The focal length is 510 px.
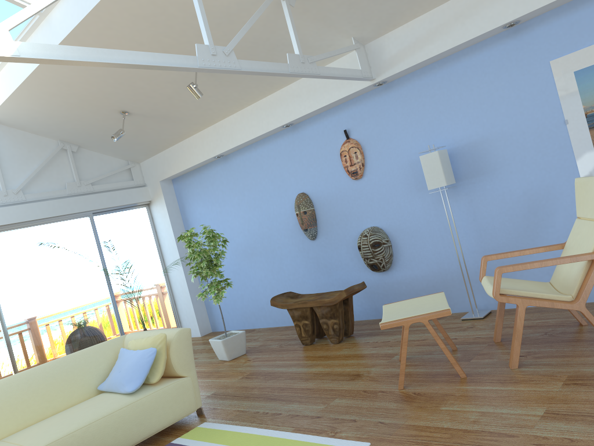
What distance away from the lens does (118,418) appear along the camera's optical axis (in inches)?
127

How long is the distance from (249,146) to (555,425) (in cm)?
451

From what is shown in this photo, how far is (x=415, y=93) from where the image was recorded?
4.59 m

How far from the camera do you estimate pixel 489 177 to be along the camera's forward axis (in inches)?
169

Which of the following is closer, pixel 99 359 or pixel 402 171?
pixel 99 359

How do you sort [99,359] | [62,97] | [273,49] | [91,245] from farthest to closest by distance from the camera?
1. [91,245]
2. [62,97]
3. [273,49]
4. [99,359]

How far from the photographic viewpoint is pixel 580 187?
336 cm

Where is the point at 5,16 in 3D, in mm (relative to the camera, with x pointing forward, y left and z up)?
(4688, 2657, 1879)

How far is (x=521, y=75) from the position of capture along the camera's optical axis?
157 inches

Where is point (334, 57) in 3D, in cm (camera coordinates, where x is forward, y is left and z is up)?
(479, -35, 154)

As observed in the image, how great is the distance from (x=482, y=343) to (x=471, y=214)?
1226 millimetres

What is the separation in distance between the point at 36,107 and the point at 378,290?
13.8 feet

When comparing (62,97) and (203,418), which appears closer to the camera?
(203,418)

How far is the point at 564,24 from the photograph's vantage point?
3742mm

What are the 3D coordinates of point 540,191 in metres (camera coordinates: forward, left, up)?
(4.05, -1.92, 0.24)

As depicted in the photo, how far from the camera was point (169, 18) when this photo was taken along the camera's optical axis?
424cm

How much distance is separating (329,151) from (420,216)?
1.20m

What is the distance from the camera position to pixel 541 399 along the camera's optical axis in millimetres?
2589

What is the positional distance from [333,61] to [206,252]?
2.25 metres

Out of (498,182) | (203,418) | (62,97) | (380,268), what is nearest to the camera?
(203,418)

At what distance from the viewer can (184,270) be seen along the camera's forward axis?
705 centimetres

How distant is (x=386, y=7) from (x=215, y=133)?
2.69 metres

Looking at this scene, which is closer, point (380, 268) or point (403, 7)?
point (403, 7)
